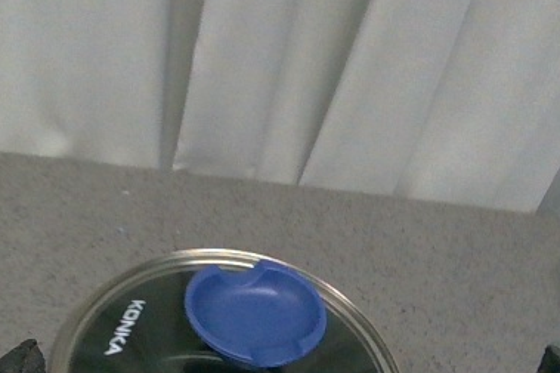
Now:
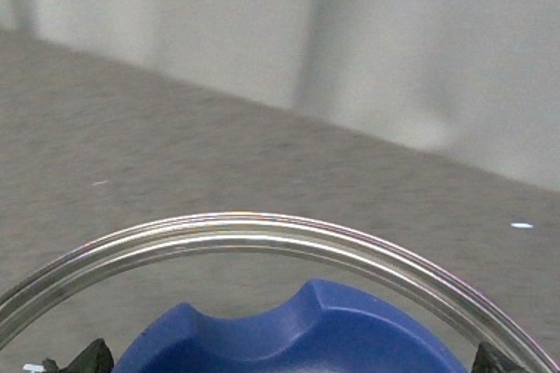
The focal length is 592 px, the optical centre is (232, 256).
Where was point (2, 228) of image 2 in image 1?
out of view
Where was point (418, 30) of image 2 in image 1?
[22, 71]
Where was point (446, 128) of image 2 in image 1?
[67, 136]
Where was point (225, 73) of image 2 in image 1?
out of view
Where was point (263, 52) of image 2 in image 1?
out of view
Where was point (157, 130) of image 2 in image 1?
out of view
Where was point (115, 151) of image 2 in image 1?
out of view
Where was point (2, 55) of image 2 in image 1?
out of view
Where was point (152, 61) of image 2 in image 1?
out of view
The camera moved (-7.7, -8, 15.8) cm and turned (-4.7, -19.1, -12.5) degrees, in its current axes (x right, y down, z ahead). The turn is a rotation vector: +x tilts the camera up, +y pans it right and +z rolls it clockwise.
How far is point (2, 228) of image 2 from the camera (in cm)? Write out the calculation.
In image 1: out of view, so can't triangulate
Depth: about 31.6 cm
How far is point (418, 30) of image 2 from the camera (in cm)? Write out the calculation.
In image 1: (22, 71)
Lens distortion: small
Corrected for the turn = (22, 71) rotated by (4.7, 19.1, 12.5) degrees = (272, 7)
Disparity in x = 272 - 418 = -146 px
Pixels from centre = 272 - 232 = 40 px
Depth = (focal length * move right - pixels from centre * move ahead) / disparity = (592 * (-7.7) - 40 * 15.8) / (-146) = (-4558.4 - 632) / (-146) = -5190.4 / (-146) = 35.6 cm
